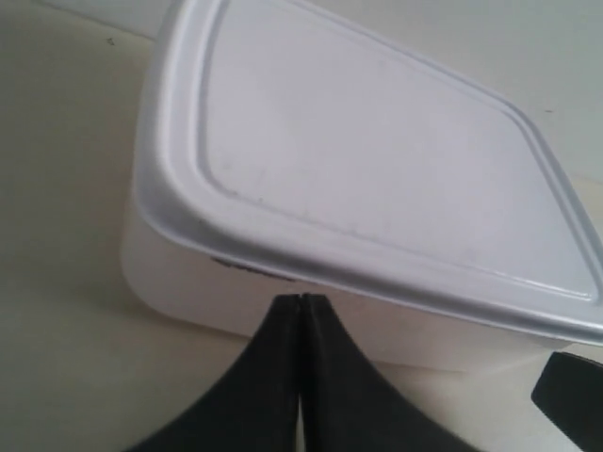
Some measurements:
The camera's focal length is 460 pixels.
Question: Give me the depth of the spot at pixel (199, 351). Answer in m. Format: JSON
Answer: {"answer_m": 0.150}

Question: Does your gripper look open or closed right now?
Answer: It looks open.

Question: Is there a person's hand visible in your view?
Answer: No, there isn't.

Question: What is the depth value of the container at pixel (376, 160) in m? Format: JSON
Answer: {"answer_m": 0.144}

Question: The spot at pixel (414, 424) — depth in m? Format: JSON
Answer: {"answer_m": 0.066}

Question: Which is at a greater distance from the camera, the spot at pixel (523, 157) or the spot at pixel (366, 145)? Format: JSON
Answer: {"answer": "spot at pixel (523, 157)"}

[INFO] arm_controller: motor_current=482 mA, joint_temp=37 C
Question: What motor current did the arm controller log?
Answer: 482 mA

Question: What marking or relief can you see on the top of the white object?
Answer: It has a raised rim running around a smooth, flat panel.

